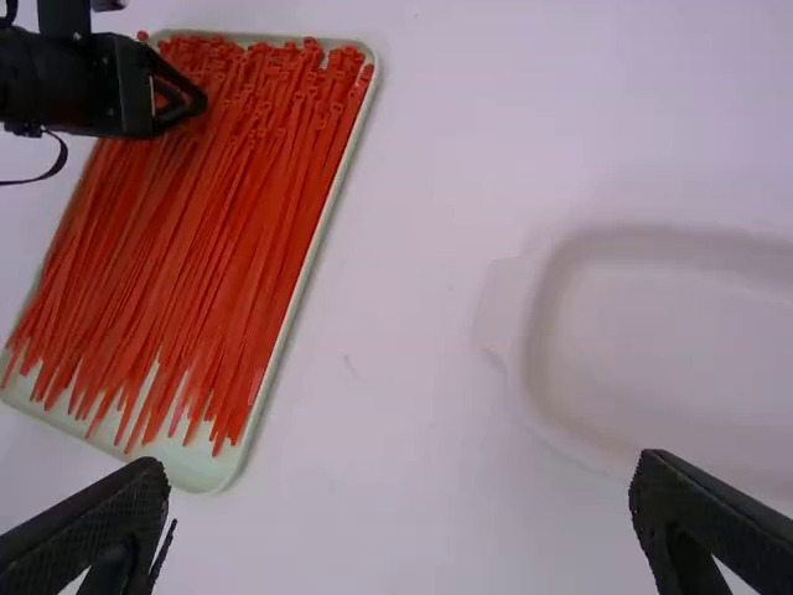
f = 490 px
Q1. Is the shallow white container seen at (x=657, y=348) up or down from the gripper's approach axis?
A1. Down.

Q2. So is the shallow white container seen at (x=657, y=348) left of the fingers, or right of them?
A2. Right.

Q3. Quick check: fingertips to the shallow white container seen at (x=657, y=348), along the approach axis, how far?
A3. Around 7.0 inches.

